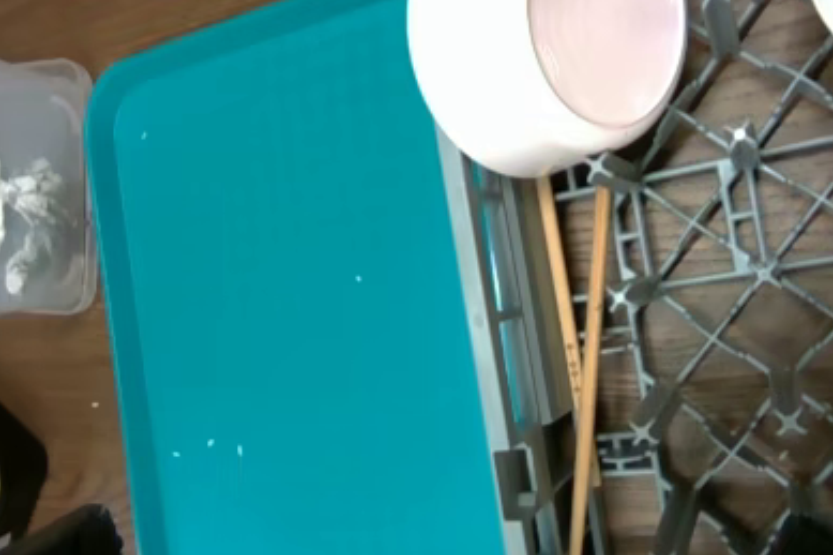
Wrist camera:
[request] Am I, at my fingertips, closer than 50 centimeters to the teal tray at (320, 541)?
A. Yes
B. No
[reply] A
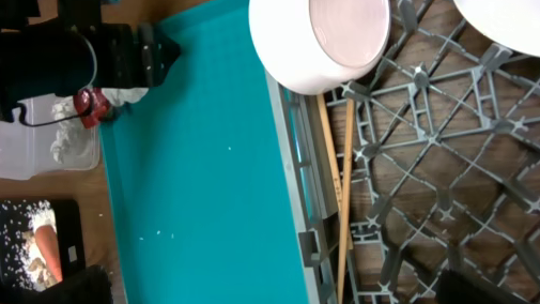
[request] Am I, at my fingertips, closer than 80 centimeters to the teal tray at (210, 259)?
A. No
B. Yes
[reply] B
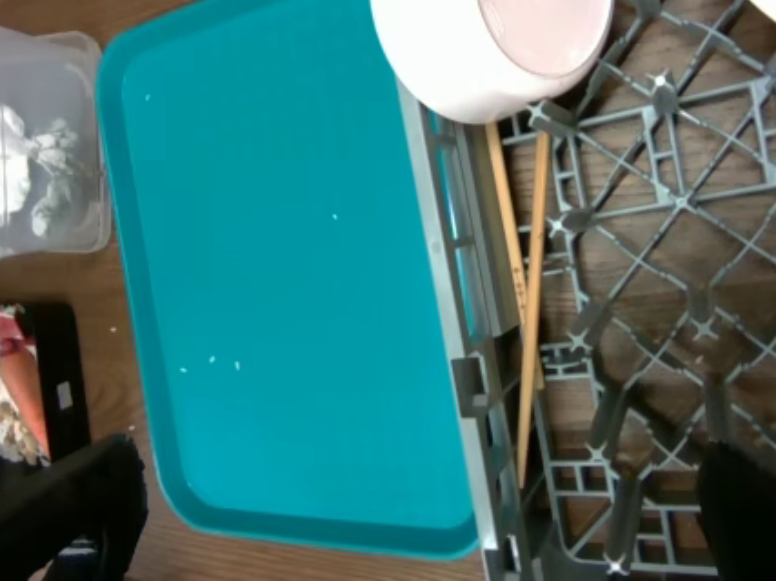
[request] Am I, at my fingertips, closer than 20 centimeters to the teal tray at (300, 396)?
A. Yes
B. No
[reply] B
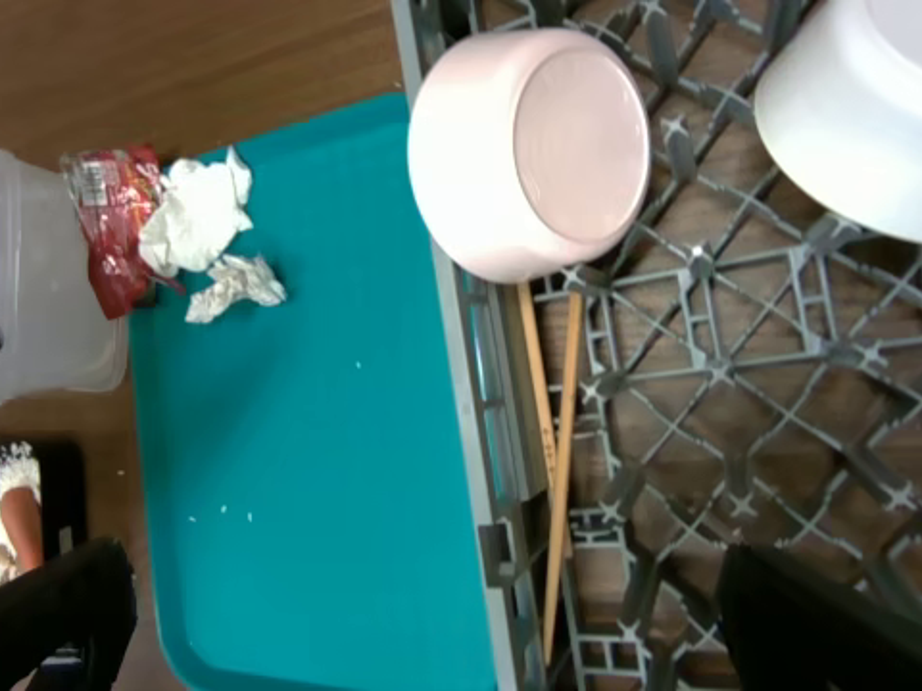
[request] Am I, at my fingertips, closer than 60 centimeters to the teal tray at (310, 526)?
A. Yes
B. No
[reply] A
